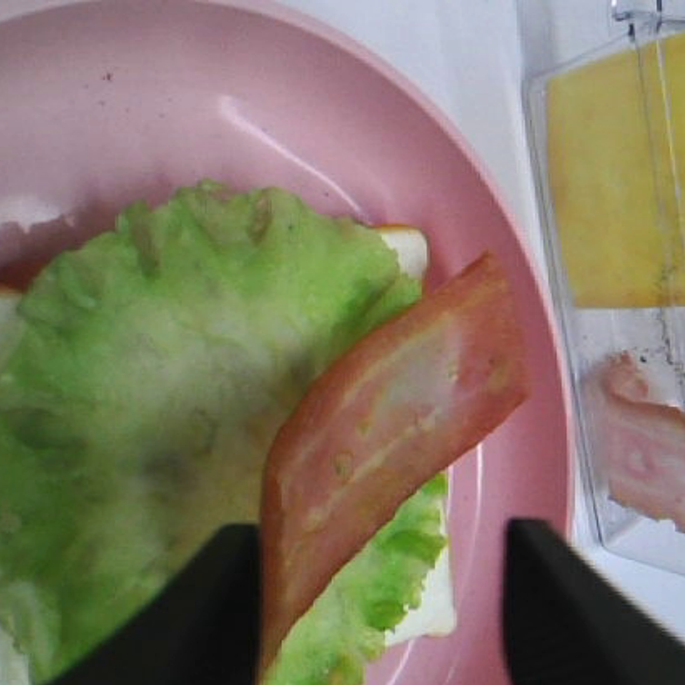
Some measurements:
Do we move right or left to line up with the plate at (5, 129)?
left
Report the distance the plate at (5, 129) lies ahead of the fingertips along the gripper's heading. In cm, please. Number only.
5.8
